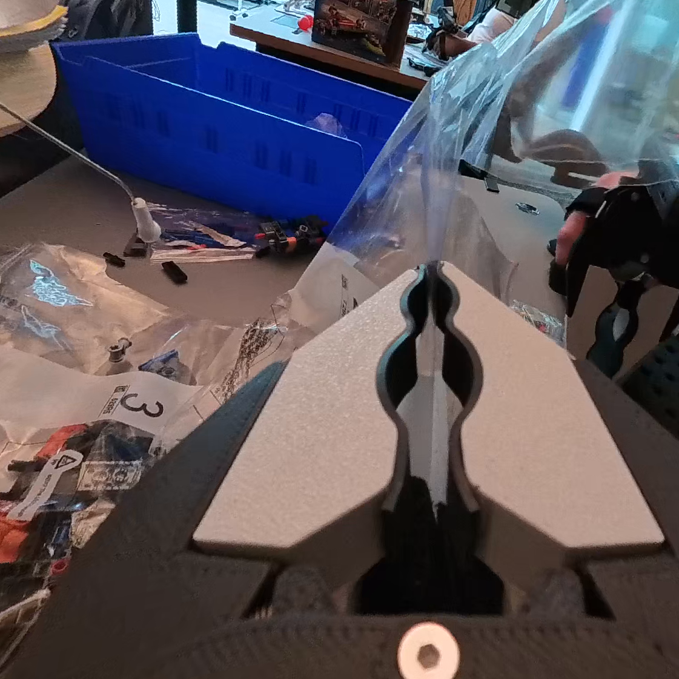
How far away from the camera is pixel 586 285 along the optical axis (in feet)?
1.03

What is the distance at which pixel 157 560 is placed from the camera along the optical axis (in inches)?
2.71

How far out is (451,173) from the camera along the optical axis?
14.6 centimetres

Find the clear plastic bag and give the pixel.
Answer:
[669, 39]

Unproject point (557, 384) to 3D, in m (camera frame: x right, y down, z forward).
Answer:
(0.041, 0.008, 0.083)

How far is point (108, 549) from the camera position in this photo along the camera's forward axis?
2.82 inches

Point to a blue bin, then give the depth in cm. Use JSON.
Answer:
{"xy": [228, 121], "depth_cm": 43.9}

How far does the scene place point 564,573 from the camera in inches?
2.24

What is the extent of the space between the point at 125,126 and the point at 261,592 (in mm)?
509

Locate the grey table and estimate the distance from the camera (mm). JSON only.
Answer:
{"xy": [8, 215], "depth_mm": 431}

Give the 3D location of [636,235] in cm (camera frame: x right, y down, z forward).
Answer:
(20.3, -7.1, 29.2)

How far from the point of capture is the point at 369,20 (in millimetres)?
1486

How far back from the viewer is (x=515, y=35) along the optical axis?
0.507ft

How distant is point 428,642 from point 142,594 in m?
0.04

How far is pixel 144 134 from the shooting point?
0.48 m

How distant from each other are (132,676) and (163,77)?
2.100 ft

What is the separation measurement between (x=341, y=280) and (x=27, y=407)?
191mm
